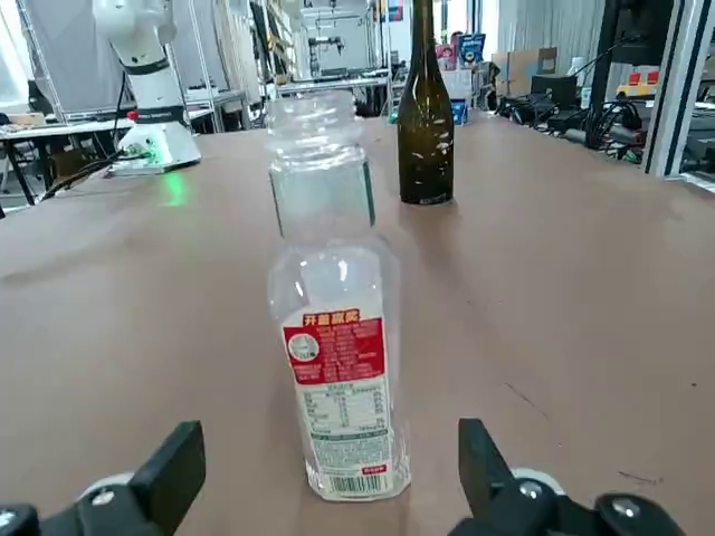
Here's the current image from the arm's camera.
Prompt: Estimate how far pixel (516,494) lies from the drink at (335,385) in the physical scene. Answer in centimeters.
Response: 10.3 centimetres

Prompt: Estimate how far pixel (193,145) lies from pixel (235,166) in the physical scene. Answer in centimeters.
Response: 14.5 centimetres

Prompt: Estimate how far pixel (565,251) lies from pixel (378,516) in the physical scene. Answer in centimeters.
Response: 37.5 centimetres

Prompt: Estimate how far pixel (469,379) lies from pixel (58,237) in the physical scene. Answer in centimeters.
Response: 68.7 centimetres

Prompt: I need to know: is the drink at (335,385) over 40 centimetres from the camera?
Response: No

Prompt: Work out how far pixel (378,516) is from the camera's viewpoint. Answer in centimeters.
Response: 22.1 centimetres

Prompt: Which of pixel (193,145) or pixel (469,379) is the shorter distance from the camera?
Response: Pixel (469,379)

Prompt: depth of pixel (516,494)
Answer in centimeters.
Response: 9.4 centimetres

